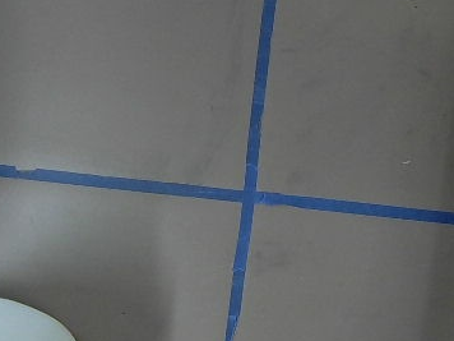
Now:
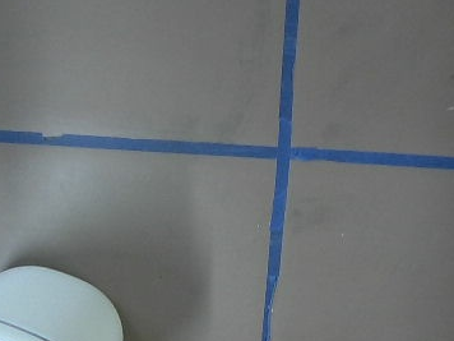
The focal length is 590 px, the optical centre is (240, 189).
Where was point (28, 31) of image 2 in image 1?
[8, 69]
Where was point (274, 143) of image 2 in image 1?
[240, 187]
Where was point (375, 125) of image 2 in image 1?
[336, 175]
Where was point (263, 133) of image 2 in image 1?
[230, 177]
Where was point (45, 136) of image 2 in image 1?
[18, 169]
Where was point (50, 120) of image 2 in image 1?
[24, 154]
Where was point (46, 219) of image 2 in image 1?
[13, 251]
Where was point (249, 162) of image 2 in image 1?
[215, 204]
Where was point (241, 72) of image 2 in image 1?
[212, 118]
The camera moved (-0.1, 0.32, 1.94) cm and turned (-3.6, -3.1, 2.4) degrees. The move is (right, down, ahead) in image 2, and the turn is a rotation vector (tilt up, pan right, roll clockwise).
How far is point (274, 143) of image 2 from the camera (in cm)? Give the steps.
Same point in image 1: (240, 187)
Lens distortion: small
Corrected for the turn = (240, 187) rotated by (3.6, 3.1, -2.4) degrees = (271, 149)
Shift in y = 149 - 143 = 6 px, too small to triangulate
Depth: about 45.6 cm
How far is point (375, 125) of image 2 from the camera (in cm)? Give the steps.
Same point in image 1: (336, 175)
Lens distortion: small
Corrected for the turn = (336, 175) rotated by (3.6, 3.1, -2.4) degrees = (368, 133)
Shift in y = 133 - 125 = 8 px, too small to triangulate
Depth: about 45.0 cm
